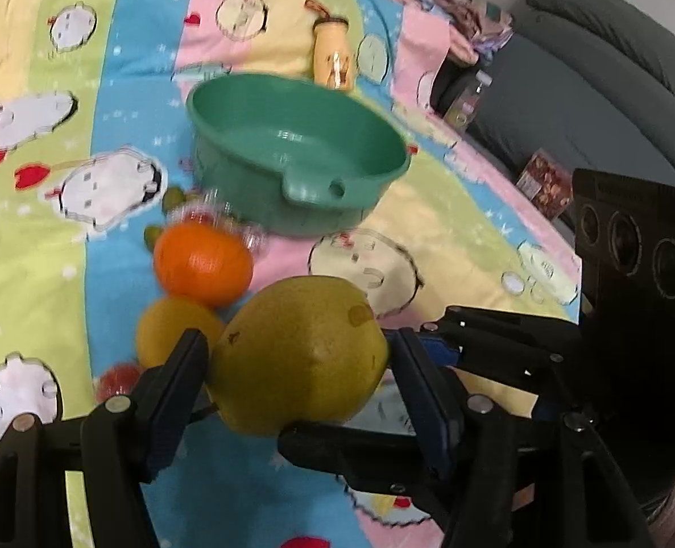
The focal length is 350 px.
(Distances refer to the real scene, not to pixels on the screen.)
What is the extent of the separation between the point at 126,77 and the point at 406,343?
0.545m

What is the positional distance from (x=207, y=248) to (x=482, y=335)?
0.155m

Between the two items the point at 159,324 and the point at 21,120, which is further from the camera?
the point at 21,120

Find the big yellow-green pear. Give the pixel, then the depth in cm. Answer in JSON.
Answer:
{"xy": [296, 329], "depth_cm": 10.6}

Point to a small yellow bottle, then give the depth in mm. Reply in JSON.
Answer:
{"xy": [332, 56], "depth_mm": 503}

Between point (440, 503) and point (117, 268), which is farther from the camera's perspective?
point (117, 268)

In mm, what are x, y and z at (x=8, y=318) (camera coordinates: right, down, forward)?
(-213, 35, 151)

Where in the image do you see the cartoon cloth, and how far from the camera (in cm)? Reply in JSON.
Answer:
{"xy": [18, 272], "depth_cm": 17.0}

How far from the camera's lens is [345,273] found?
0.285 m

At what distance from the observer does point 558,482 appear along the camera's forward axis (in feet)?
0.191

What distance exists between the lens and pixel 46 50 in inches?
11.38

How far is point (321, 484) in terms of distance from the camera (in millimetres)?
170

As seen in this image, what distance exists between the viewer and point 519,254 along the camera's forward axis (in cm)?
43.2

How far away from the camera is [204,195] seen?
248 mm

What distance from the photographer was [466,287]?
32.6cm

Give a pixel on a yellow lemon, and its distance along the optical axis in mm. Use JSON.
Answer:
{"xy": [166, 335], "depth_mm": 156}

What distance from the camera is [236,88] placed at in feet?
1.026

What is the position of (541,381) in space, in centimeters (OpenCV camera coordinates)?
(8.9, 4.8, 12.8)

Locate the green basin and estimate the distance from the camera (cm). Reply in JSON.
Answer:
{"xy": [256, 199], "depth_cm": 23.8}

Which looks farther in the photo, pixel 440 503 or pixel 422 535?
pixel 422 535

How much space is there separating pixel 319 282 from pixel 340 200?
116mm

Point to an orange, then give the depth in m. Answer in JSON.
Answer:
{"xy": [203, 265], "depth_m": 0.189}

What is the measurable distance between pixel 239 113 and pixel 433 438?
35.5 cm
